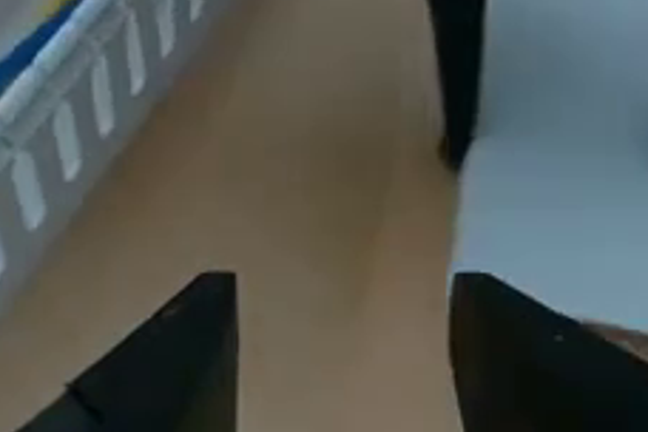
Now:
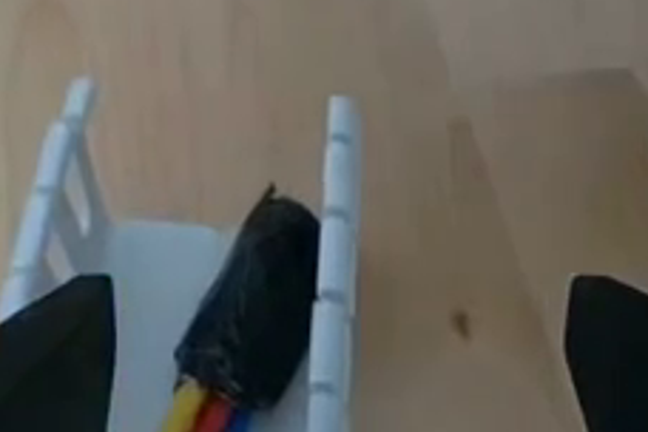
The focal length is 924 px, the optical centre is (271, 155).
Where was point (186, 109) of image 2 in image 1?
out of view
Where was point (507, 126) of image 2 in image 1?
out of view
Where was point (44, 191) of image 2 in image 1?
out of view
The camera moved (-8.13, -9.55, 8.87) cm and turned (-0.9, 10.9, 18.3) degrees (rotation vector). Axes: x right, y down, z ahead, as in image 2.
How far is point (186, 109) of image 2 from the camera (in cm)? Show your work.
In image 1: out of view, so can't triangulate
Depth by eye ≈ 21.2 cm
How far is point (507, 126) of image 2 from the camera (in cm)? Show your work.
In image 1: out of view, so can't triangulate
Depth by eye ≈ 20.7 cm
